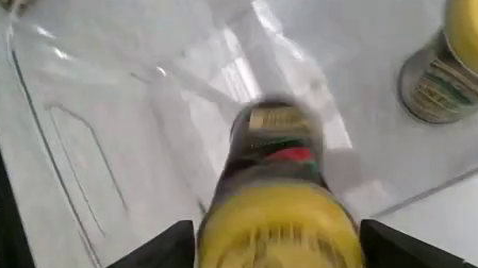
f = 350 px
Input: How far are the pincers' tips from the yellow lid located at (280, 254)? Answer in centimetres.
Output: 2 cm
